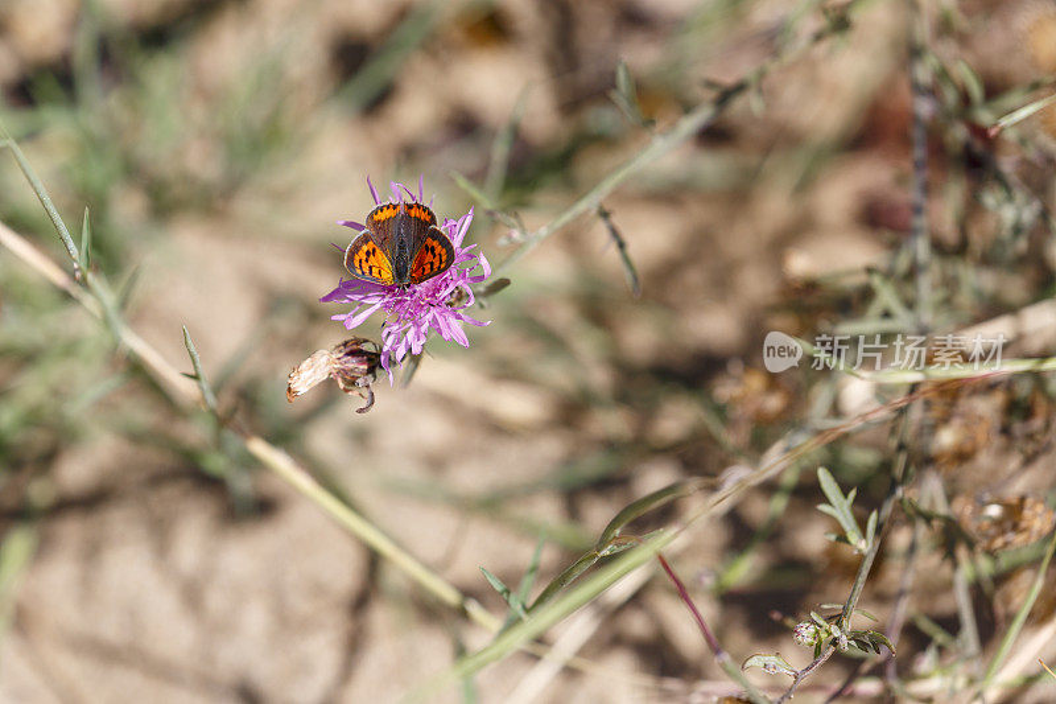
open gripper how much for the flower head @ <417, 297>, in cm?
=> 3.4
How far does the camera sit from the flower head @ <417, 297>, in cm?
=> 22.3
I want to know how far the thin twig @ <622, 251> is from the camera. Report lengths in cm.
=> 22.8
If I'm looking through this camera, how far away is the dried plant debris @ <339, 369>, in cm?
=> 21.6
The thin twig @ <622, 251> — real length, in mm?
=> 20
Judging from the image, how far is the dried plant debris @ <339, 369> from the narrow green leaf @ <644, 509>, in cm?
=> 6.6
